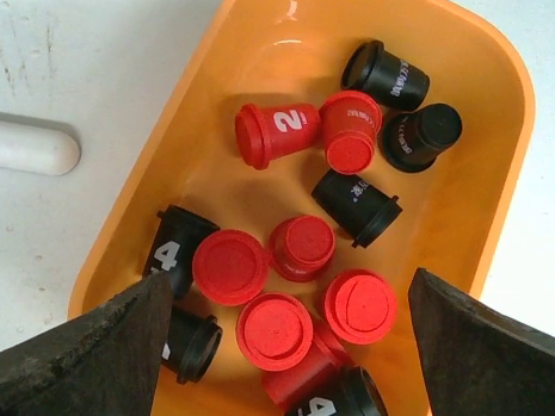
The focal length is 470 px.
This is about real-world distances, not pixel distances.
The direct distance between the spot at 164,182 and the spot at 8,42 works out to five inches.
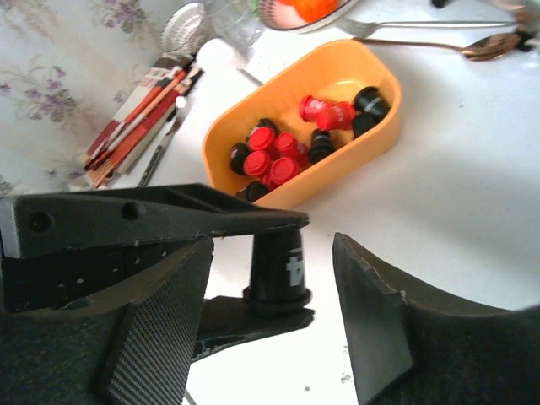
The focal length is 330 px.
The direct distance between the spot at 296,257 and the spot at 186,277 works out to three inches.
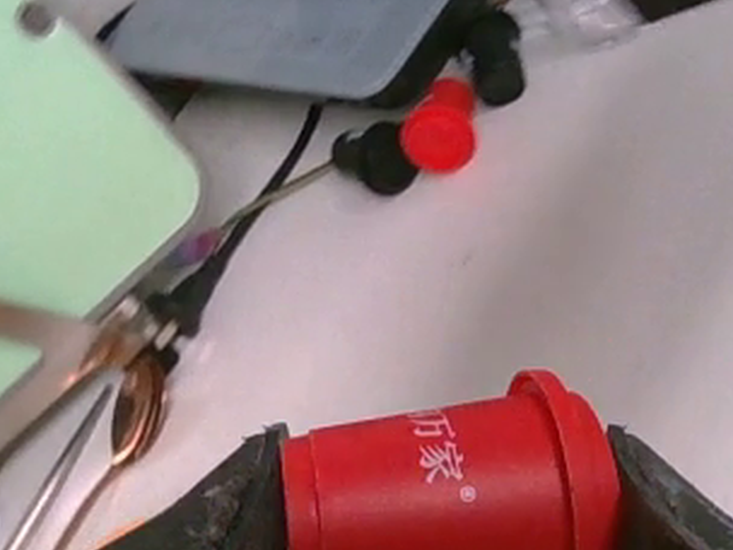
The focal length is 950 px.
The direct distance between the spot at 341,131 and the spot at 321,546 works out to seventeen inches.
